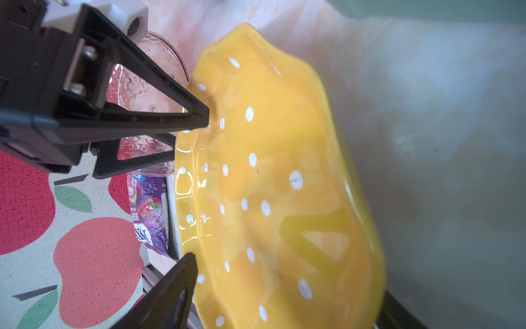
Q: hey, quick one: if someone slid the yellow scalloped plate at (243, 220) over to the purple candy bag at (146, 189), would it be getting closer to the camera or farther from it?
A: Farther
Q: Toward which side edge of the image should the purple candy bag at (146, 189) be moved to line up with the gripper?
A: Right
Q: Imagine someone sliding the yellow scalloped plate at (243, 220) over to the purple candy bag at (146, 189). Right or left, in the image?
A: Left
